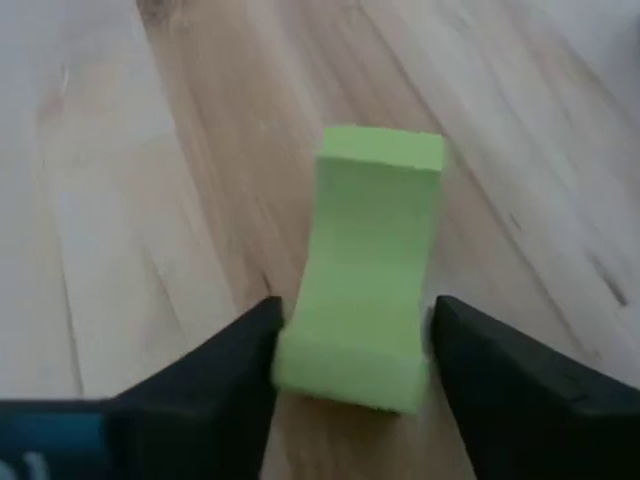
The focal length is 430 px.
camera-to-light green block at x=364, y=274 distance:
10 centimeters.
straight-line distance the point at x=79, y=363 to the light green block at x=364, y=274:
8 centimeters.
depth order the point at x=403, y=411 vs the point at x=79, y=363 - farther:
The point at x=79, y=363.
